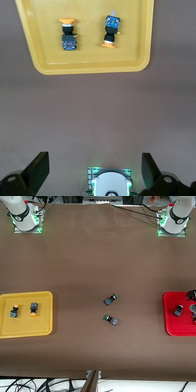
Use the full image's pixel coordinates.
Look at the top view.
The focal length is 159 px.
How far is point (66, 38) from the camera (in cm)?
41.5
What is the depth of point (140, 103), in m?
0.536
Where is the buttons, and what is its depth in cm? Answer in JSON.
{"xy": [68, 35], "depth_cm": 41.3}
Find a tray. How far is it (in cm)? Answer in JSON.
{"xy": [90, 67], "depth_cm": 47.0}
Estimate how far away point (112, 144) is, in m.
0.631
